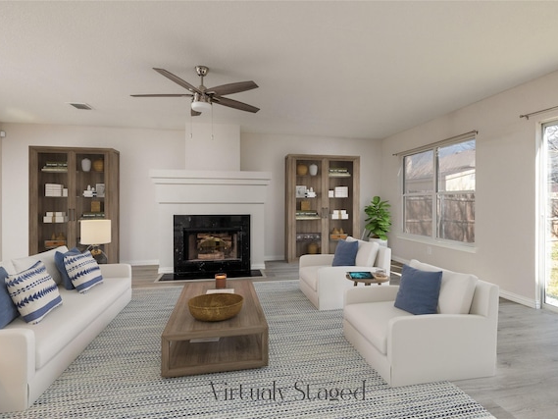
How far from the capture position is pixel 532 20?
7.78ft

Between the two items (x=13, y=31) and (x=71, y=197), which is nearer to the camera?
(x=13, y=31)

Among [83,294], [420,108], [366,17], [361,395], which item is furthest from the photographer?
[420,108]

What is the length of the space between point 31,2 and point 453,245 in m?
5.79

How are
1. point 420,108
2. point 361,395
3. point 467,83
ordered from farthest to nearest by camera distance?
point 420,108 → point 467,83 → point 361,395

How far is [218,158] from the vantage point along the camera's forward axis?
18.8 feet

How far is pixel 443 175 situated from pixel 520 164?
153 centimetres

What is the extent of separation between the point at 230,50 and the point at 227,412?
2967 mm

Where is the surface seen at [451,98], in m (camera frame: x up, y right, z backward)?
(1.58, 2.46, -4.25)

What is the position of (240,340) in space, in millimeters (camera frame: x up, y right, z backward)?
(-1109, -320, -2577)

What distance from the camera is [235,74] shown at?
3500mm

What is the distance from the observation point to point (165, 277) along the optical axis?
5138mm

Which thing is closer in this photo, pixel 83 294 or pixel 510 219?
pixel 83 294

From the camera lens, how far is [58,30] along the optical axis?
265cm

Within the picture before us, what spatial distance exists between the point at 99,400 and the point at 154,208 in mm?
4607

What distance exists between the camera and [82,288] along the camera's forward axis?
303cm

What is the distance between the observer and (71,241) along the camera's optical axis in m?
5.66

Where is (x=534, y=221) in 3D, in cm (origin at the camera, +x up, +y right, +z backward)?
(-14, 308, -357)

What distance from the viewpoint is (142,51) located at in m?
2.99

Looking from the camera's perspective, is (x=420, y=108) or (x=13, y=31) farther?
(x=420, y=108)

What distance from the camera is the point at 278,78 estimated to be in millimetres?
3623

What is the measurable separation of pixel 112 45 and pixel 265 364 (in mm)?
3110

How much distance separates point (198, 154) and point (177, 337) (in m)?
4.12
